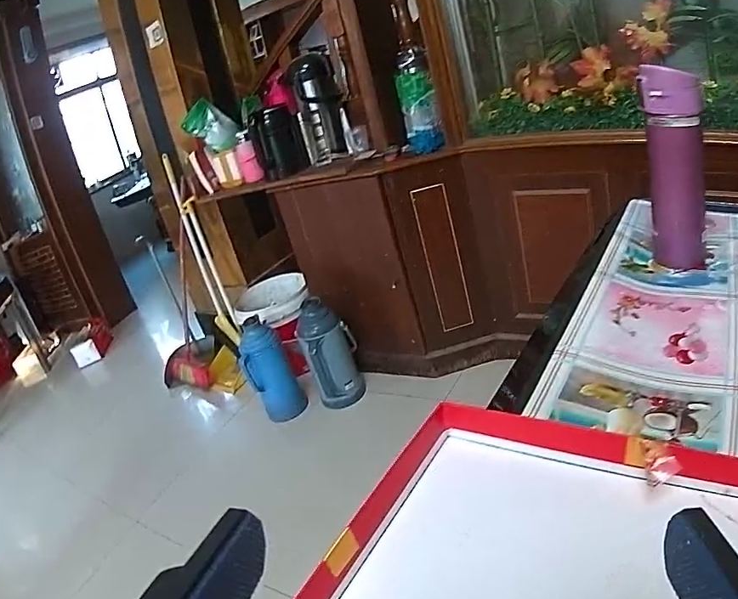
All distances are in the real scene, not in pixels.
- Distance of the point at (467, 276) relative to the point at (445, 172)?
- approx. 1.1 feet
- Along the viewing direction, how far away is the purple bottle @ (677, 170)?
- approx. 1.5 feet
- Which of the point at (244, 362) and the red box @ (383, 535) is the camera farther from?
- the point at (244, 362)
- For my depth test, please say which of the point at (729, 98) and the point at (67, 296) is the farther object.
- the point at (67, 296)
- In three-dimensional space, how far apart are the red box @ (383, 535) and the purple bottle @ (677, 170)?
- approx. 1.4 feet
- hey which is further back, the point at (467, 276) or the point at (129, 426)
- the point at (129, 426)
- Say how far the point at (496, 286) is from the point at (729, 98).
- approx. 3.0 feet
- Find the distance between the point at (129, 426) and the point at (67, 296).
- approx. 5.9 feet
